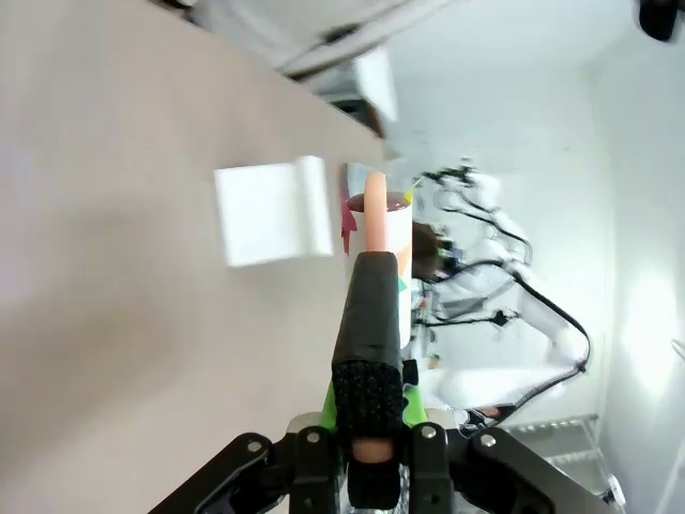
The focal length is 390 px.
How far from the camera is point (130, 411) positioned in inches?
9.66

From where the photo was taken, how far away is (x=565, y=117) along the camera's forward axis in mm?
3294

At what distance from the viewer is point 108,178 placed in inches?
9.70

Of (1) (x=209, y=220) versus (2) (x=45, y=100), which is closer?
(2) (x=45, y=100)

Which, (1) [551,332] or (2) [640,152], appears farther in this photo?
(2) [640,152]

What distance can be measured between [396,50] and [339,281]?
340.8 cm

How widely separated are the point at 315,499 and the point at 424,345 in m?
2.709

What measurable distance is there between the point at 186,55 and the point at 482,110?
12.682ft

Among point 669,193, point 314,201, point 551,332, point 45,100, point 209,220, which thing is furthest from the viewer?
point 669,193

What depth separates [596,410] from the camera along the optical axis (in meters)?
3.573

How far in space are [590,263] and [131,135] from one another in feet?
13.617

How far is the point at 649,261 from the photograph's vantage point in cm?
249.7

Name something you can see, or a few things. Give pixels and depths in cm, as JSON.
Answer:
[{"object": "table", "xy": [106, 268], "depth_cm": 24.3}, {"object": "lint roller", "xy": [376, 229], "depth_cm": 19.0}]

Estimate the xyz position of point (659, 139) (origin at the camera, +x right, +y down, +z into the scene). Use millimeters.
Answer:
(2382, -923, 2102)

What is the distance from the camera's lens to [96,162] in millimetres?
234

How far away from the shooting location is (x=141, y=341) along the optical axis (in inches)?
10.63

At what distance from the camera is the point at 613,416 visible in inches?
122.19

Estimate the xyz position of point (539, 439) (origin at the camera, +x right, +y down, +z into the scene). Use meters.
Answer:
(2.232, 2.000, 3.682)
